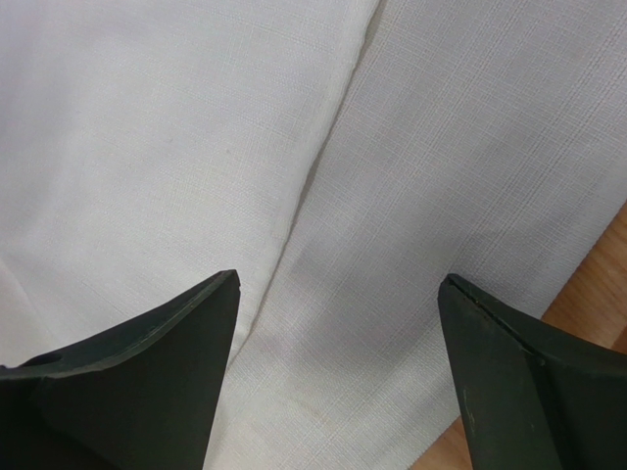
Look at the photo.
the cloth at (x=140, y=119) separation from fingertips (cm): 13.6
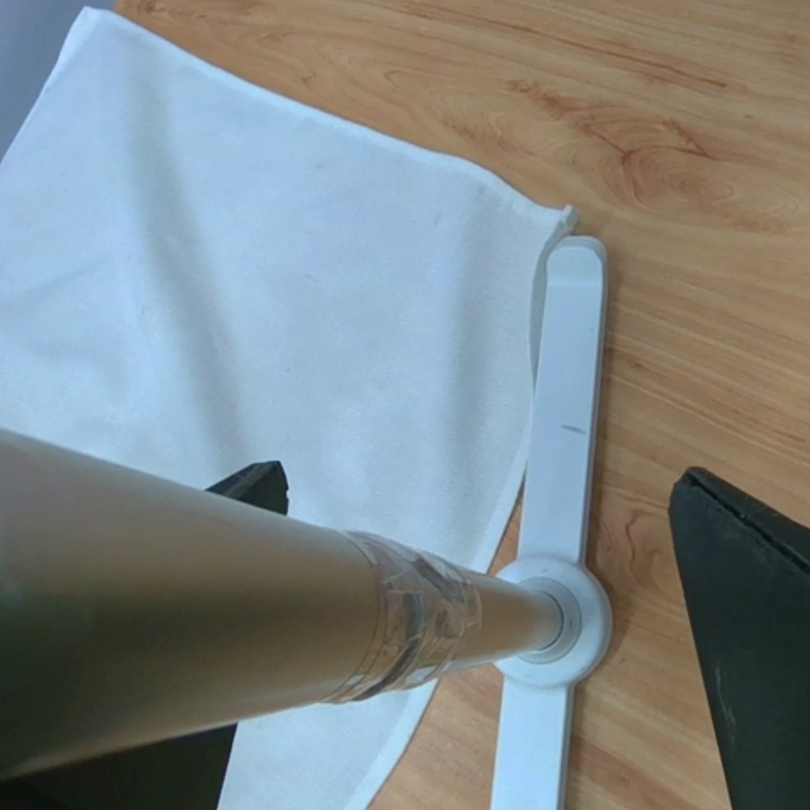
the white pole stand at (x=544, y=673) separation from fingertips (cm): 19.9
